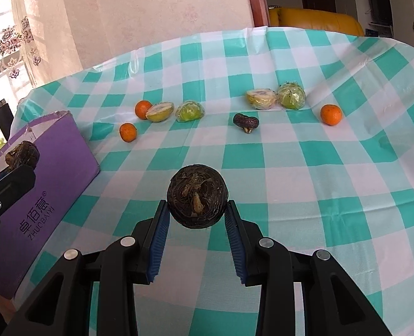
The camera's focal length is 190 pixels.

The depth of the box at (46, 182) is 194 millimetres.
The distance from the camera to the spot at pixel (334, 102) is 288 millimetres.
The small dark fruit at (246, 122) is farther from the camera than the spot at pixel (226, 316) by 173 millimetres.
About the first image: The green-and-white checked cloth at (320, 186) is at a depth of 198 millimetres.
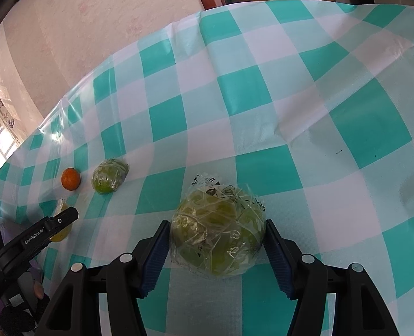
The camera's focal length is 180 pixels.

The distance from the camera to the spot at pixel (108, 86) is 264 millimetres.
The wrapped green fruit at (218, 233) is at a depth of 85 millimetres.
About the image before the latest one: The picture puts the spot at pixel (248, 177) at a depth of 233 millimetres.
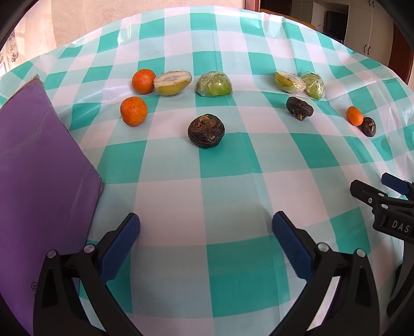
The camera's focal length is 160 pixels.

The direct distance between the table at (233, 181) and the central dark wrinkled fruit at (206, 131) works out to 53 millimetres.
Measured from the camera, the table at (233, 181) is 137 millimetres away.
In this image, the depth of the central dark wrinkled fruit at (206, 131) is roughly 149 millimetres.
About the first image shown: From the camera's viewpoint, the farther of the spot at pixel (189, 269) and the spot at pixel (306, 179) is the spot at pixel (306, 179).
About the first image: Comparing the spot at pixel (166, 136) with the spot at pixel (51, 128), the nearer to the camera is the spot at pixel (51, 128).
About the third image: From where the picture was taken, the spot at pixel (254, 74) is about 266 millimetres away.
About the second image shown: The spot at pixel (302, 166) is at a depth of 147 millimetres.
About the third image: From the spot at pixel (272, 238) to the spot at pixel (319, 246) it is 48 millimetres.
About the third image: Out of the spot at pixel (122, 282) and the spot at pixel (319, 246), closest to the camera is the spot at pixel (319, 246).
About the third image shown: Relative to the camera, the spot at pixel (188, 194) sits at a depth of 129 millimetres.
